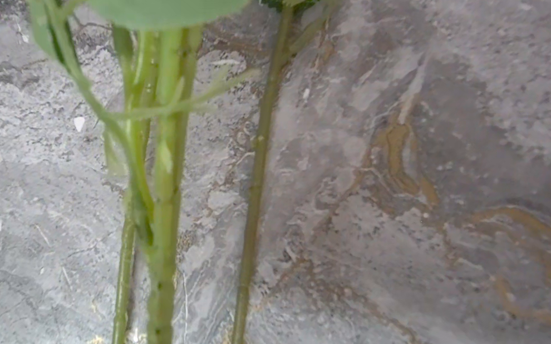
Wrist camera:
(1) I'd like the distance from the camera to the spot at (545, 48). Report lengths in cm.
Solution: 14.9 cm
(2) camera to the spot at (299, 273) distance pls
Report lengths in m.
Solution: 0.147 m
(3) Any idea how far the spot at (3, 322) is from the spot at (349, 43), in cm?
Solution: 18.2 cm
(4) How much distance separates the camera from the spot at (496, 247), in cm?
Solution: 14.8 cm
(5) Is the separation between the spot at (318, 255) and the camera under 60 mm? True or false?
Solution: false
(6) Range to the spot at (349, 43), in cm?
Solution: 14.7 cm
